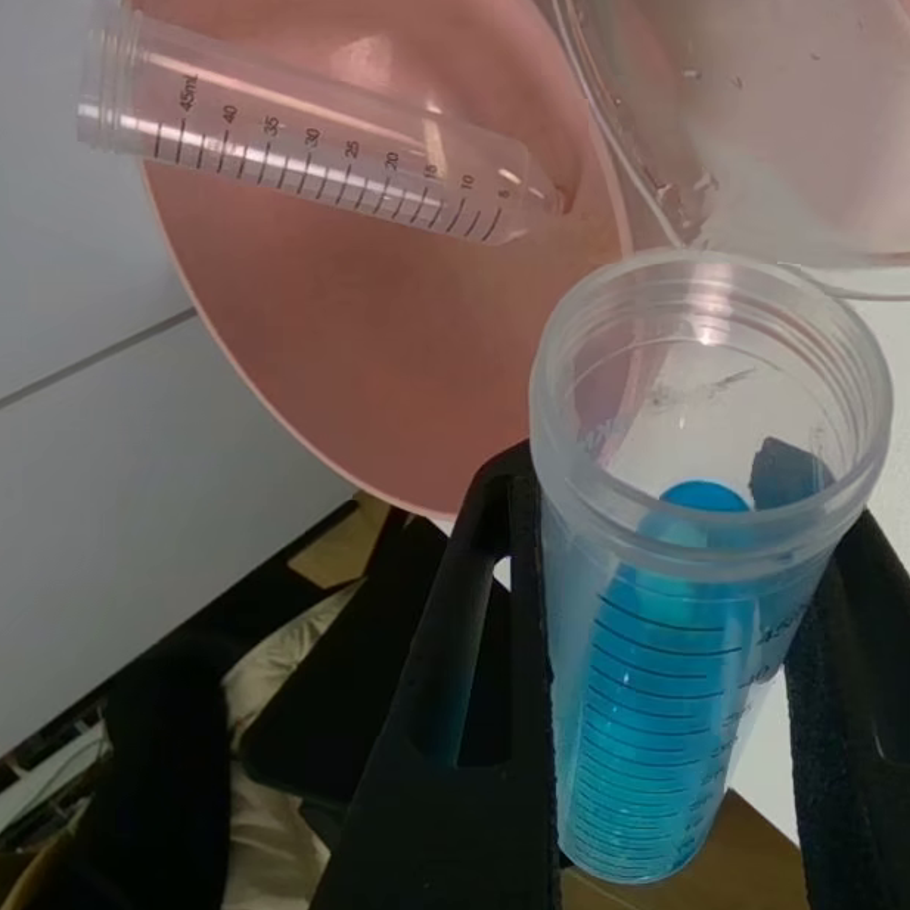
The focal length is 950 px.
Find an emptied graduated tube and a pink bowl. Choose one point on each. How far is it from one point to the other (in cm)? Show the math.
Emptied graduated tube: pixel (192, 103), depth ≈ 20.6 cm
Pink bowl: pixel (375, 317), depth ≈ 27.9 cm
Offset in the image plane ≈ 4.1 cm
Depth offset = 27.9 - 20.6 = 7.3 cm
Distance = sqrt(offset in the image plane^2 + depth offset^2) = sqrt(4.1^2 + 7.3^2) = 8.4 cm
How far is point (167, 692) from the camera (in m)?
0.972
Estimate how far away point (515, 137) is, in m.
0.249
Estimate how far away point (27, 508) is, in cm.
43.6
